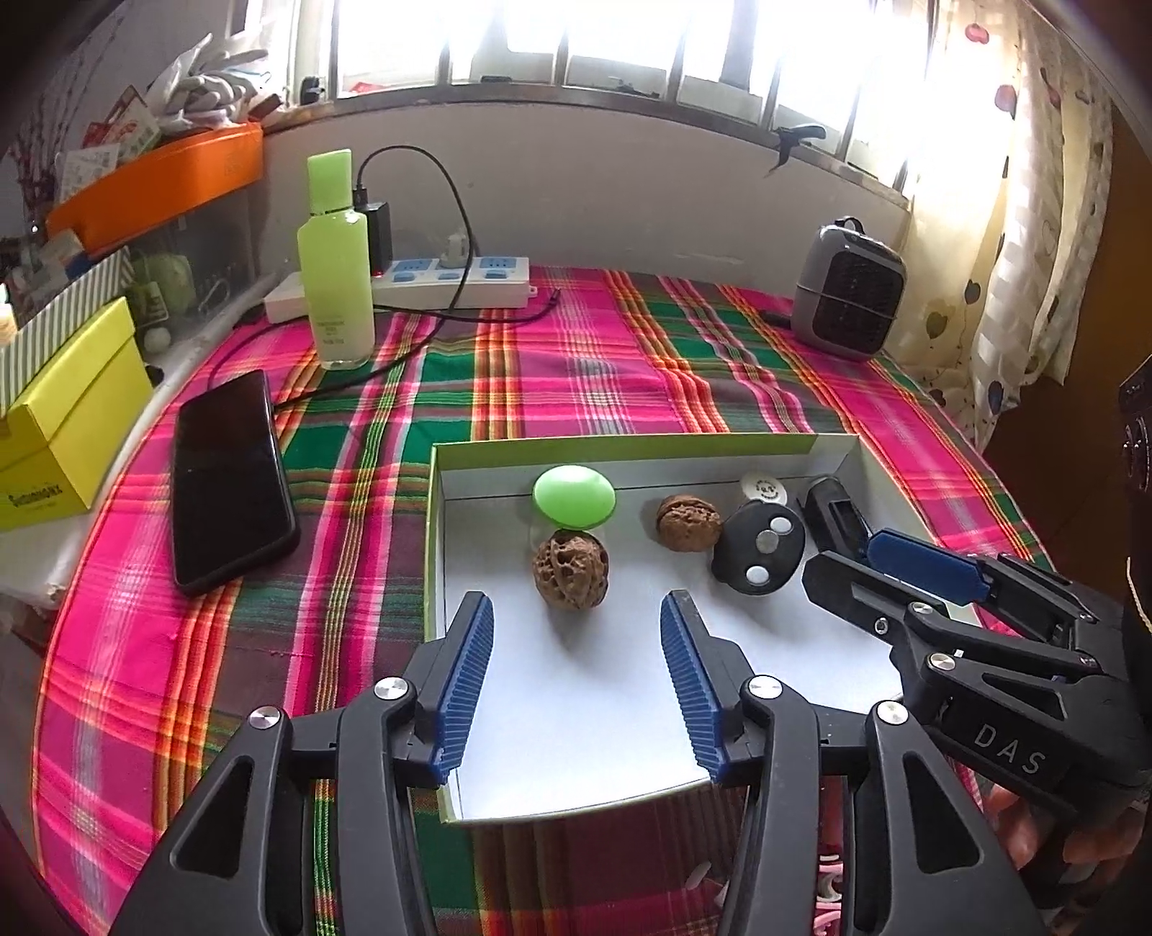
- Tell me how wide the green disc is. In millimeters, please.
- 32 mm
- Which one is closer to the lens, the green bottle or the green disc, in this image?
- the green disc
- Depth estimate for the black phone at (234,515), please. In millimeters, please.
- 170 mm
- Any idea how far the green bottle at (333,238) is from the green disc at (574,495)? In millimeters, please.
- 220 mm
